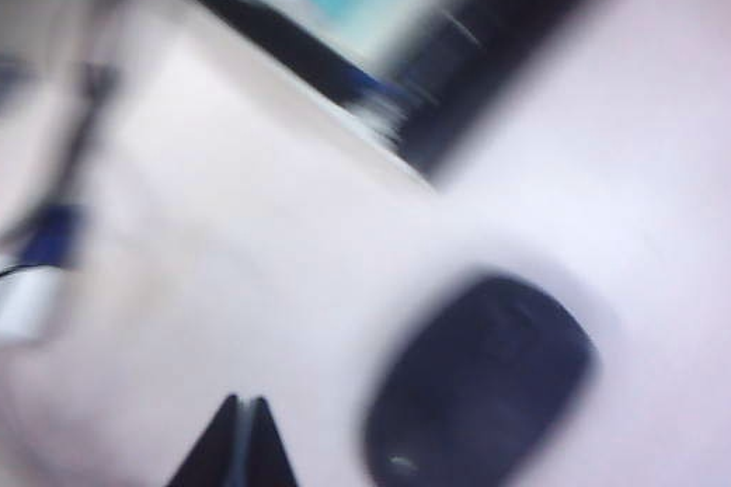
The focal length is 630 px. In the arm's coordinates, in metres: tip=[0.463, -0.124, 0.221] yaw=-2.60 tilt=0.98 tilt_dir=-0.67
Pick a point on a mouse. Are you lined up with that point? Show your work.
Mouse: pixel (480, 383)
Where the gripper would land if lowered vertically: (484, 415)
Error right in the picture ≈ -0.001 m
Error up in the picture ≈ 0.011 m
Picture right, in the arm's axes = (cos(yaw), sin(yaw)) = (cos(-2.60), sin(-2.60)) = (-0.857, -0.516)
Picture up, in the arm's axes = (-sin(yaw), cos(yaw)) = (0.516, -0.857)
Move = error right × picture right + error up × picture up = -0.001 × (-0.857, -0.516) + 0.011 × (0.516, -0.857) = (0.007, -0.009) m
Goal = tip + move = (0.463, -0.124) + (0.007, -0.009) = (0.470, -0.133) m
Length of the move = √(0.007² + (-0.009)²) = 0.011 m
Lined up (within 0.02 m)? 0.011 < 0.02, so yes
